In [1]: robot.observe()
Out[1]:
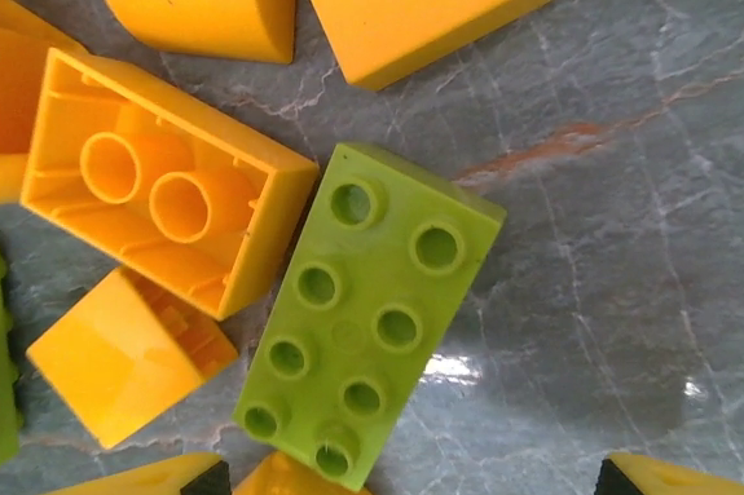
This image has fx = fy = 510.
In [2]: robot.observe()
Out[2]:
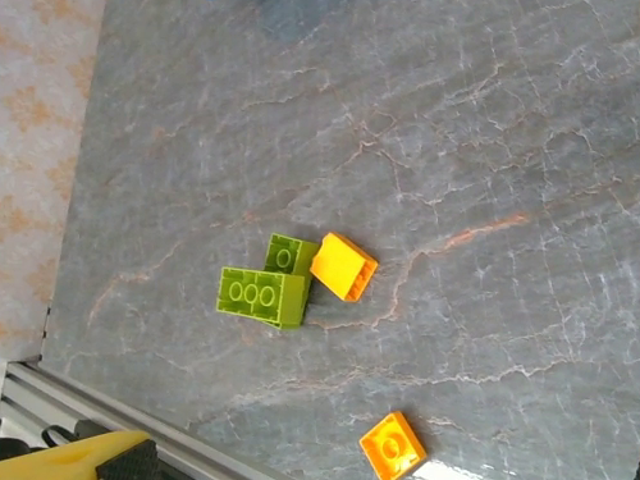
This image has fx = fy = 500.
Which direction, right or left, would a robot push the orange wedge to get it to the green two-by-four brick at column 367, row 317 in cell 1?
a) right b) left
a
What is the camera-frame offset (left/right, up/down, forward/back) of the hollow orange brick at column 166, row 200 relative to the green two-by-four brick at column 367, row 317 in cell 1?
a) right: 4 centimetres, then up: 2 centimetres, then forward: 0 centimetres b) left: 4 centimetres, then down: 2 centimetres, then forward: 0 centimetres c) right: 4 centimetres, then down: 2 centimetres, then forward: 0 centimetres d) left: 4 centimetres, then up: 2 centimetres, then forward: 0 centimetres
d
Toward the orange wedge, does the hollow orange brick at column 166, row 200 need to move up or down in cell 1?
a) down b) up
a
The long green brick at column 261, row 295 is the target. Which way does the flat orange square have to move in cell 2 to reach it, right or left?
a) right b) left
b
